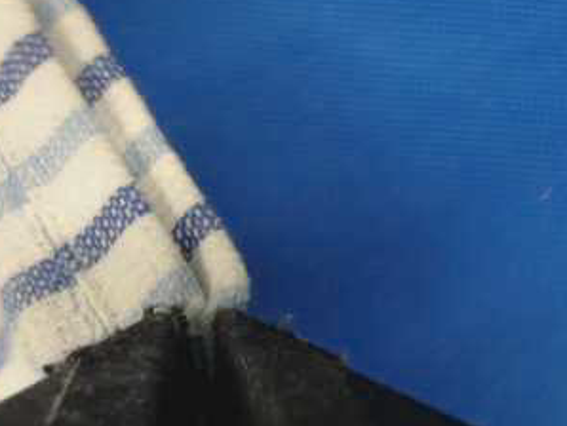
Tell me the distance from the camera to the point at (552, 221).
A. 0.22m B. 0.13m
A. 0.22m
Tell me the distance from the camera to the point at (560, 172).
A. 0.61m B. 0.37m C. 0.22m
C. 0.22m
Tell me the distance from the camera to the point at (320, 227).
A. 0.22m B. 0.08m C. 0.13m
A. 0.22m
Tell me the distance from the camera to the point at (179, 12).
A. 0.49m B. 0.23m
B. 0.23m
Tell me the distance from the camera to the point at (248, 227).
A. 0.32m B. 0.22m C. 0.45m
B. 0.22m
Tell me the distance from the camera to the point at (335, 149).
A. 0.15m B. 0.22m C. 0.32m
B. 0.22m
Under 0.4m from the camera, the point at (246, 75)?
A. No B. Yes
B. Yes
